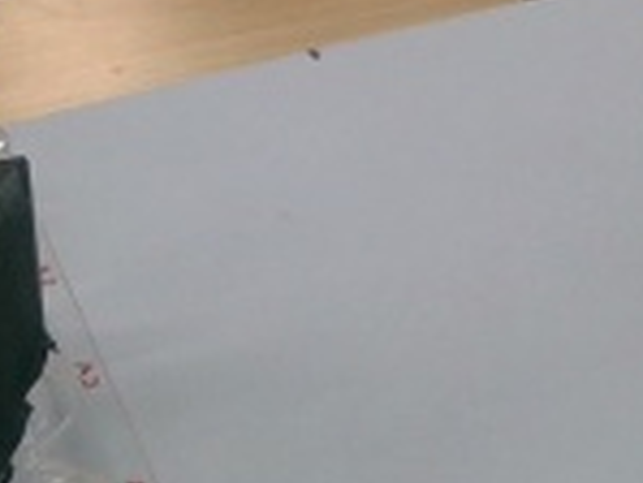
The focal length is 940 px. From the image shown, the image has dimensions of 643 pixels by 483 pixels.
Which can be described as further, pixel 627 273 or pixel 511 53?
pixel 511 53

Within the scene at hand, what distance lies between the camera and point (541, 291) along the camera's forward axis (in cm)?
28.0

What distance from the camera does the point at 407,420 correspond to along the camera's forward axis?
245mm

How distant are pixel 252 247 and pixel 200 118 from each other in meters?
0.06

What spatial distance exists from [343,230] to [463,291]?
0.04m

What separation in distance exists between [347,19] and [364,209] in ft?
0.44

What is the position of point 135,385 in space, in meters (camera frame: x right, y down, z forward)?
(-0.048, 0.037, 0.242)

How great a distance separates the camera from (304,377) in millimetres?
250

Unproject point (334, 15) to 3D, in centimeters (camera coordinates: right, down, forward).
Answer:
(0.6, -9.8, 39.8)

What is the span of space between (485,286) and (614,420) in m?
0.05

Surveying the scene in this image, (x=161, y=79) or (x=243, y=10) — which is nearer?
(x=161, y=79)

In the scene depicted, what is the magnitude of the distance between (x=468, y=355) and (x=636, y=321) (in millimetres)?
55

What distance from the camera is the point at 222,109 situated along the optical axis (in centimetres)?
31.6

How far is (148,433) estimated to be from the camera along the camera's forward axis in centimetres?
23.3

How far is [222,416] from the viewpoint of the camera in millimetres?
239

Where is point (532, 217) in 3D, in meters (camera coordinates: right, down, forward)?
(0.068, -0.008, 0.301)

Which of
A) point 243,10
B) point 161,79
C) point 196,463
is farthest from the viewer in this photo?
point 243,10

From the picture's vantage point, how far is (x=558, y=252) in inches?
11.49

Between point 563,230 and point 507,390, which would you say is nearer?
point 507,390

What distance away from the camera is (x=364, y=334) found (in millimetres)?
261

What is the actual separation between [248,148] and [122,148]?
0.04 meters

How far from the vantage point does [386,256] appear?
28.2 cm

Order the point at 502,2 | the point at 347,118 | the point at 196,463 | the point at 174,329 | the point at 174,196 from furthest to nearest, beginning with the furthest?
the point at 502,2 → the point at 347,118 → the point at 174,196 → the point at 174,329 → the point at 196,463
